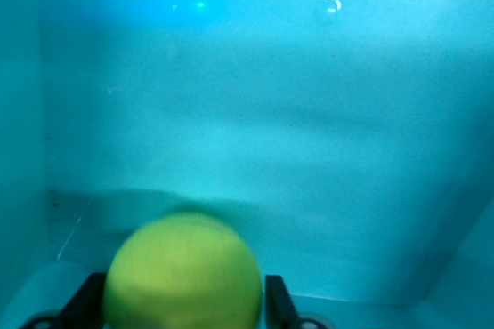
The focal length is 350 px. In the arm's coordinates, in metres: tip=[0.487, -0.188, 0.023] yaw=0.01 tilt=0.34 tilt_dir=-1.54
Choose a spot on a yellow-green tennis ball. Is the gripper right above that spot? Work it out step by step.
Yellow-green tennis ball: pixel (182, 299)
Going straight down, the gripper lands at: (190, 250)
Error right in the picture: about -0.001 m
Error up in the picture: about 0.024 m, after correcting for the viewing angle (in raw pixels, the point is below the landing spot)
Picture right, in the arm's axes = (cos(yaw), sin(yaw)) = (cos(0.01), sin(0.01)) = (1.000, 0.010)
Picture up, in the arm's axes = (-sin(yaw), cos(yaw)) = (-0.010, 1.000)
Move = error right * picture right + error up * picture up = -0.001 * (1.000, 0.010) + 0.024 * (-0.010, 1.000) = (-0.001, 0.024) m
New position = tip + move = (0.487, -0.188) + (-0.001, 0.024) = (0.486, -0.164) m
Distance to move = sqrt((-0.001)^2 + 0.024^2) = 0.024 m
Lined up (within 0.02 m)? 0.024 >= 0.02, so no
